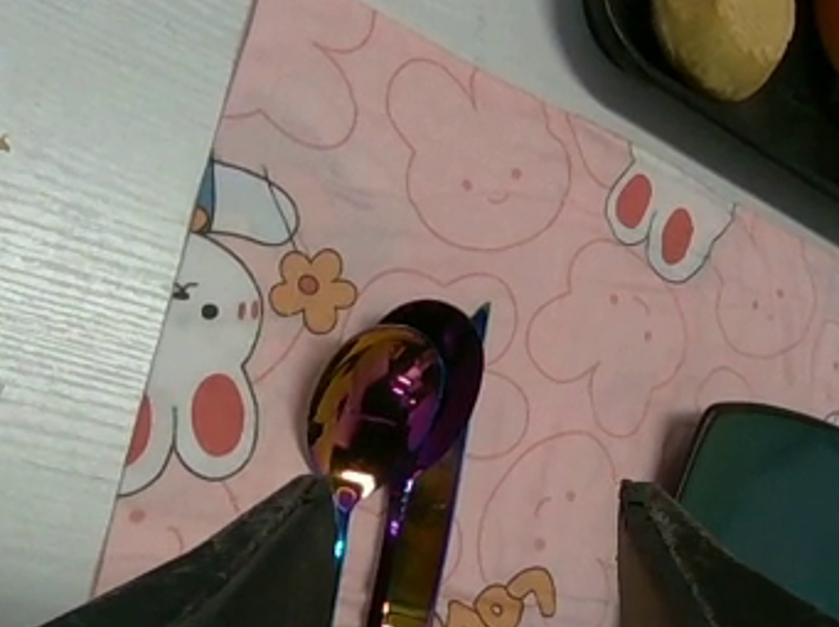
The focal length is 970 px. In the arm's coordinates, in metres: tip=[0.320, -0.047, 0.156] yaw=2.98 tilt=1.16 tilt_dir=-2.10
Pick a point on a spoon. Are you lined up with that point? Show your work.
Spoon: at (385, 397)
Where the gripper would land, going straight down: (156, 510)
Gap right in the image ≈ 0.052 m
Gap up in the image ≈ 0.033 m
Image right, in the arm's axes = (cos(yaw), sin(yaw)) = (cos(2.98), sin(2.98)) = (-0.987, 0.161)
Image up, in the arm's axes = (-sin(yaw), cos(yaw)) = (-0.161, -0.987)
Move = gap right * image right + gap up * image up = 0.052 * (-0.987, 0.161) + 0.033 * (-0.161, -0.987) = (-0.057, -0.024) m
New position = tip + move = (0.320, -0.047) + (-0.057, -0.024) = (0.263, -0.071) m
Distance to move = sqrt((-0.057)^2 + (-0.024)^2) = 0.062 m
Lined up (within 0.02 m)? 0.062 >= 0.02, so no
